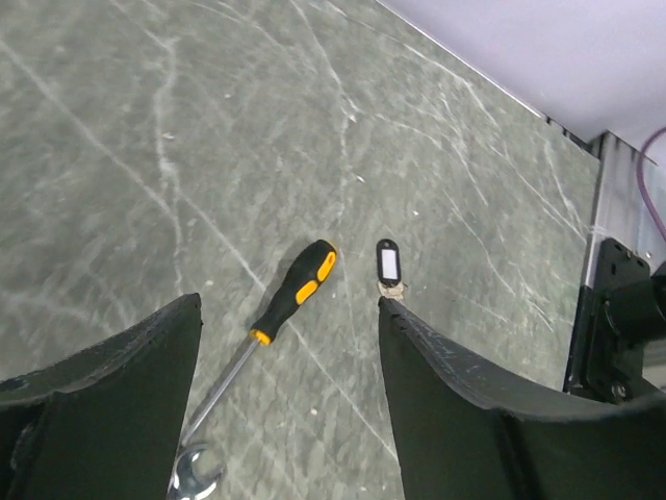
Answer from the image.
1. Depth reading at the spot at pixel (x=588, y=68)? In centimetres, please. Number only.
59.9
2. Straight-line distance, the spot at pixel (x=547, y=104) to the spot at pixel (x=559, y=213)? In centimetres, please. Number only.
19.3
3. For the log: distance between the spot at pixel (x=551, y=197) and the spot at pixel (x=322, y=126)? In centimetres, please. Number only.
30.0
4. For the log: distance between the spot at pixel (x=588, y=68) and the spot at pixel (x=94, y=221)? In centimetres, please. Number only.
61.7
5. i need the depth for the spot at pixel (x=322, y=126)
In centimetres, please. Number only.
46.3
6. From this vantage point, how far off is the spot at pixel (x=551, y=197)? In centimetres, please. Number only.
56.2
7. So how far away from us is the spot at pixel (x=547, y=104) in this picture? In centimetres, please. Number only.
65.7
8. please estimate depth for the spot at pixel (x=559, y=213)
In centimetres, please. Number only.
55.8
